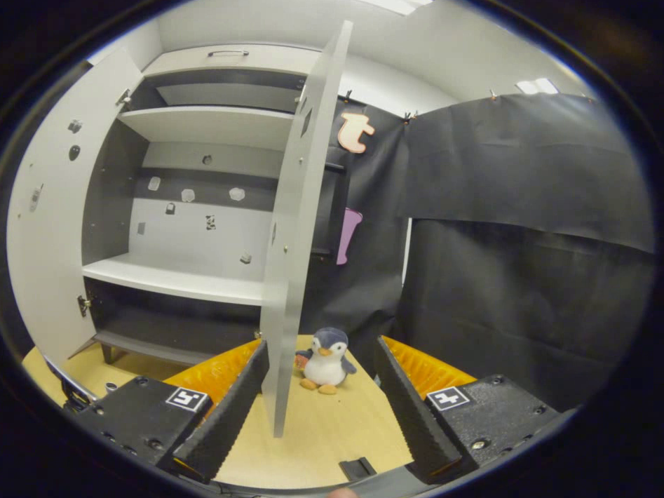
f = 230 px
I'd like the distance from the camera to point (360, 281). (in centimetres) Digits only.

113.2

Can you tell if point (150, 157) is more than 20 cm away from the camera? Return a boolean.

true

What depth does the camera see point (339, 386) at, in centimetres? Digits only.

61.6

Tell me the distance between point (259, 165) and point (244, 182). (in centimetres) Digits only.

7.8

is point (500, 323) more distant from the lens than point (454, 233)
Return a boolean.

false

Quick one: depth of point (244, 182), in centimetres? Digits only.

63.2

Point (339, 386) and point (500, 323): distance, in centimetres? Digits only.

65.3

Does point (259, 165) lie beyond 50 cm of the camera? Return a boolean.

true

